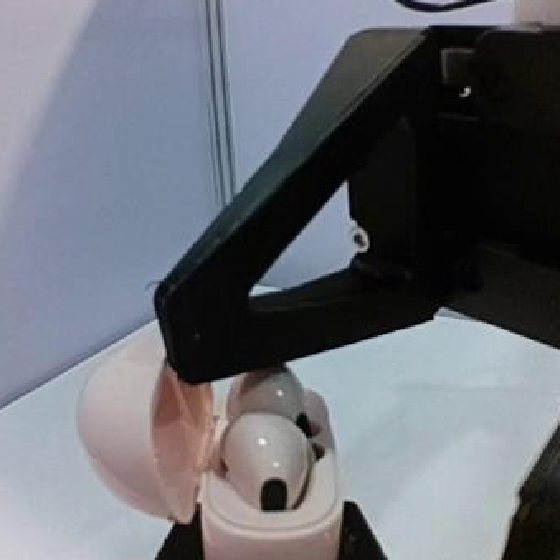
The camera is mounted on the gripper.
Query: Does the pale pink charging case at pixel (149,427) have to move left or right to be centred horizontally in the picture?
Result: Right.
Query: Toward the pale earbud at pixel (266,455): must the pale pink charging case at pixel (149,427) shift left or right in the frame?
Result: Right.
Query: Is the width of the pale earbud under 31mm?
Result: Yes.
